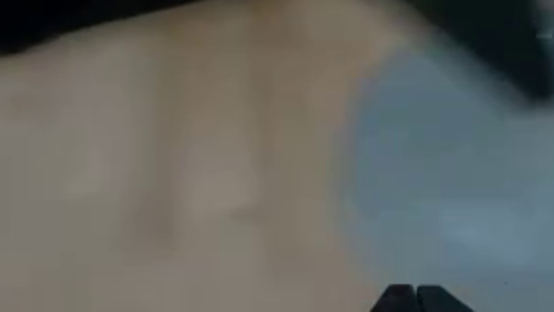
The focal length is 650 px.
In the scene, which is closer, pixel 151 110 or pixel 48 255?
pixel 48 255

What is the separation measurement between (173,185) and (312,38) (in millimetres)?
151

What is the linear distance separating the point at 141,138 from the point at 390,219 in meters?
0.180

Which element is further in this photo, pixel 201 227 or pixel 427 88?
pixel 427 88

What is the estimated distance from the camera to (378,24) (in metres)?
0.460

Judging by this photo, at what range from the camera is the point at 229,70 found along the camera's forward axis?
46.2 centimetres

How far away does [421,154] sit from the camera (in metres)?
0.361

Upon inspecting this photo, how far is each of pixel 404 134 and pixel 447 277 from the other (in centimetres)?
10.4

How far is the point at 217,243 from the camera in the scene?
1.157ft

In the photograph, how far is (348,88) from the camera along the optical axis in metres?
0.419

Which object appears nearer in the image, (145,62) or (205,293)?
(205,293)

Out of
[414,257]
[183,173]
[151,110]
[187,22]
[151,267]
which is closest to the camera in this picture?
[414,257]

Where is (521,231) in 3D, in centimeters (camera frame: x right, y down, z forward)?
(12.1, 3.7, 30.8)

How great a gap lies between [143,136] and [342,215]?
156 mm

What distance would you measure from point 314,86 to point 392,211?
0.122 metres

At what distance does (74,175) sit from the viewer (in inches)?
16.63

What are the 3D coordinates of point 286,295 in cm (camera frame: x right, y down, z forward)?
(0.5, 6.8, 31.6)

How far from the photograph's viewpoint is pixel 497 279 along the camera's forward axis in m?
0.292

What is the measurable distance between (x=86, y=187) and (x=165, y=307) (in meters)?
0.115

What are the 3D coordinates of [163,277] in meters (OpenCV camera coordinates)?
(-0.058, 0.064, 0.345)

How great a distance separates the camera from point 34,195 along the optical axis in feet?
1.369

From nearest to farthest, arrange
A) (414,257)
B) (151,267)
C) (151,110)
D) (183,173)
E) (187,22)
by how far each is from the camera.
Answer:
(414,257) < (151,267) < (183,173) < (151,110) < (187,22)

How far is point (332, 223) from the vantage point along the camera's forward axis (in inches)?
13.45
